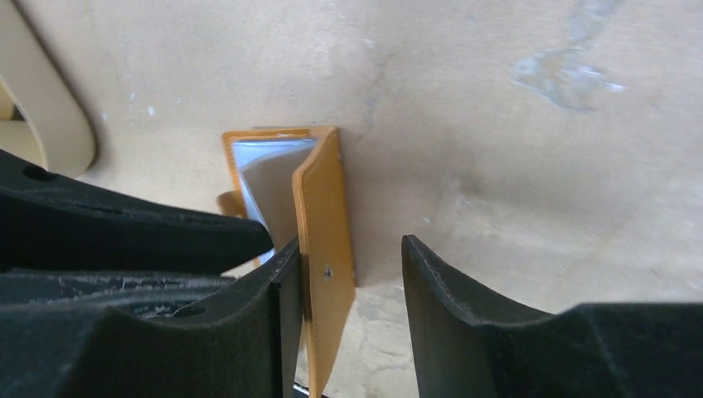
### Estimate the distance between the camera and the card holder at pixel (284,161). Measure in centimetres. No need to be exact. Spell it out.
Nineteen centimetres

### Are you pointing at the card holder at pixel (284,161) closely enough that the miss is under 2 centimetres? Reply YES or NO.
NO

